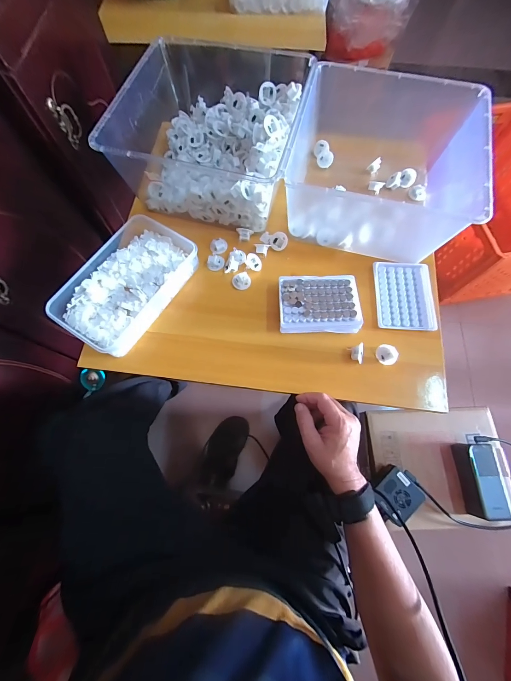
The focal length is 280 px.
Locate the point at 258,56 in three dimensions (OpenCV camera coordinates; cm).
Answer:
(1.1, -91.3, 91.1)

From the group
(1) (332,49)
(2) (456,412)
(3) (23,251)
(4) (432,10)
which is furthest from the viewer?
(4) (432,10)

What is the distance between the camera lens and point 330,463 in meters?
0.39

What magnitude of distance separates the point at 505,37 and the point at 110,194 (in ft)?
6.83

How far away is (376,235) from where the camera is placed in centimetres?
52.5

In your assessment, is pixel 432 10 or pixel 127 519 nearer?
pixel 127 519

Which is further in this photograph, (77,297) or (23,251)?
(23,251)

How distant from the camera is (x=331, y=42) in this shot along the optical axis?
959 millimetres

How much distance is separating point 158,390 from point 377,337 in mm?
555

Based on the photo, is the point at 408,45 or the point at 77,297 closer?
the point at 77,297

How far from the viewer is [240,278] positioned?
0.50 m

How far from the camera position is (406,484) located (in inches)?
20.66

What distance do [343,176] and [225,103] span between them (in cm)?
27.1

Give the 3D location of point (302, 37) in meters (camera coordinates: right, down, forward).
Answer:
(0.120, -0.781, 0.730)

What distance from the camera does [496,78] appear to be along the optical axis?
4.490 feet

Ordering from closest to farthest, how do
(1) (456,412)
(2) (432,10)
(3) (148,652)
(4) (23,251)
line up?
(3) (148,652) → (4) (23,251) → (1) (456,412) → (2) (432,10)

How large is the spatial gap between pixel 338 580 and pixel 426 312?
43.9 cm

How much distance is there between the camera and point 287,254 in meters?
0.54

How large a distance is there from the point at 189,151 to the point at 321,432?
0.57 meters

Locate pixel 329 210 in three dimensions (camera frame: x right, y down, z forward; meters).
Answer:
(0.141, -0.247, 0.537)

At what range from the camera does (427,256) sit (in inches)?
20.03

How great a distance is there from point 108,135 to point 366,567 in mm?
718

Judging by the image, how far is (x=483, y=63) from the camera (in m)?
1.38
